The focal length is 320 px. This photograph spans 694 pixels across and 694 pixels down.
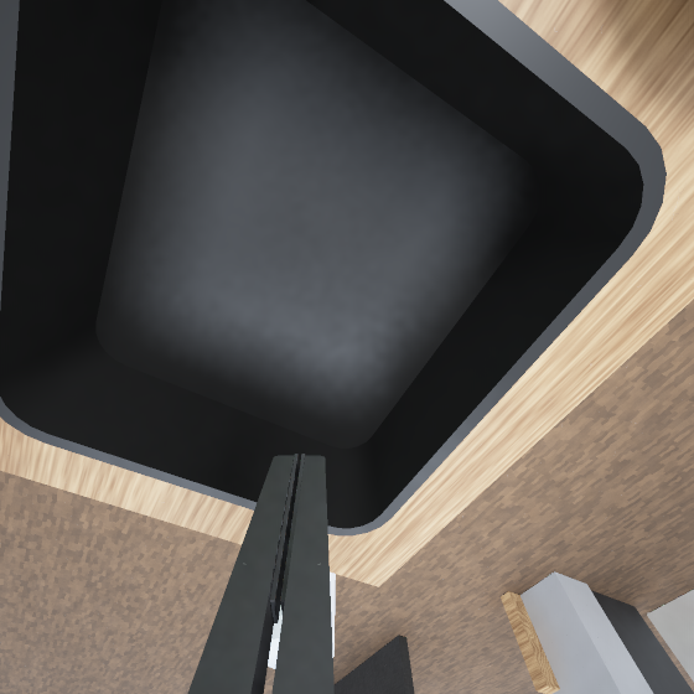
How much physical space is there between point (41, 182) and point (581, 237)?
221 millimetres

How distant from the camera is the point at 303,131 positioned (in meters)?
0.161

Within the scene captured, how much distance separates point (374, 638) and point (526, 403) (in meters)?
2.102

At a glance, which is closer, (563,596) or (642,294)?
(642,294)

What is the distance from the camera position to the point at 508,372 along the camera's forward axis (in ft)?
0.487

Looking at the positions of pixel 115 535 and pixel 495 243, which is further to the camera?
pixel 115 535

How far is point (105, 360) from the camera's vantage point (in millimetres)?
213

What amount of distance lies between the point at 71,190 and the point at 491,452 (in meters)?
0.310

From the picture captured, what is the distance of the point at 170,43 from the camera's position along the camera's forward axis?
14.6 cm

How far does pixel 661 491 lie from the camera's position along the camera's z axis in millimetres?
1214

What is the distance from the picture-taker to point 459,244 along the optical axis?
0.614 ft

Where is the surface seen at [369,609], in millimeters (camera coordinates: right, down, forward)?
(112, 1276, 1574)

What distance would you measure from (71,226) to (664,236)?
315mm

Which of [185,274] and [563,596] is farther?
[563,596]

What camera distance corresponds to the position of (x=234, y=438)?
21.6 cm

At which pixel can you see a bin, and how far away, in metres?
(295, 232), 0.183 metres

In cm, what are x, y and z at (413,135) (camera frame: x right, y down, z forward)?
(3.3, -10.6, 16.3)

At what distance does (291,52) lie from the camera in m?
0.147
